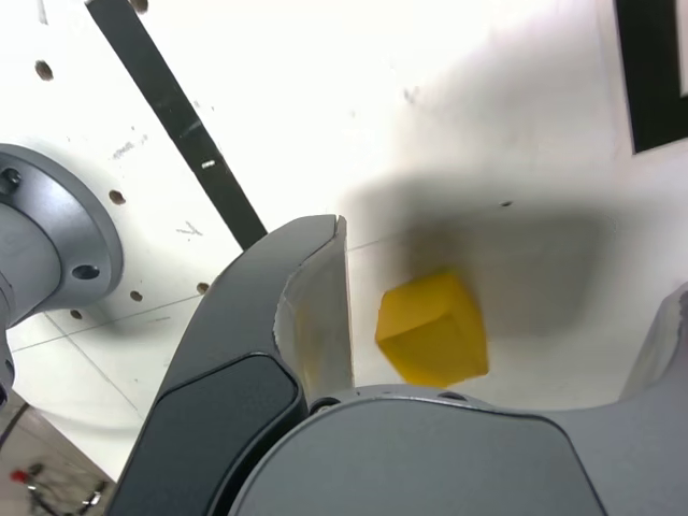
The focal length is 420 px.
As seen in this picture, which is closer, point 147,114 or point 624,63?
point 624,63

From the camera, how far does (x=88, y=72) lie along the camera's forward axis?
0.194 m

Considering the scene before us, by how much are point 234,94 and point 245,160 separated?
0.102 feet

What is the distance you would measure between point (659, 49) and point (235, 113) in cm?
16.9

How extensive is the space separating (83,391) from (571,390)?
35.9 cm

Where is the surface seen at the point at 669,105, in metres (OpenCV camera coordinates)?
(0.126, -0.059, 0.160)

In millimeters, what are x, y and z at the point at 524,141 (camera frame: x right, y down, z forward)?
(77, -50, 176)

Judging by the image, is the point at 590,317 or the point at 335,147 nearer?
the point at 335,147

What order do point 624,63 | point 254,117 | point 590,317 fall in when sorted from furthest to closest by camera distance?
1. point 590,317
2. point 254,117
3. point 624,63

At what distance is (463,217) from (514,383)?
0.116 metres

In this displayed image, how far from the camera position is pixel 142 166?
216mm

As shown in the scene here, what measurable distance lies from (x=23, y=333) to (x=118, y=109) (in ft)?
0.698

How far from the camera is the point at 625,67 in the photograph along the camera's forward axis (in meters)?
0.156

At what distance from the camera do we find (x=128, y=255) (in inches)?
9.86

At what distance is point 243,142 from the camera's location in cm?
19.9

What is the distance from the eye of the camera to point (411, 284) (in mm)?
222

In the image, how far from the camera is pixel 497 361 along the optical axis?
243 millimetres

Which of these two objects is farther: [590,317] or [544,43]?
[590,317]

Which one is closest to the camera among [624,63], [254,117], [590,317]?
[624,63]

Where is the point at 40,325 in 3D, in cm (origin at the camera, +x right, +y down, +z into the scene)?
(-21.8, 4.8, 30.1)

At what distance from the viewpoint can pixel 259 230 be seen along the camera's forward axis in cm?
22.4

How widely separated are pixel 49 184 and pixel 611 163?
0.270m

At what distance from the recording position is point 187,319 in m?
0.271
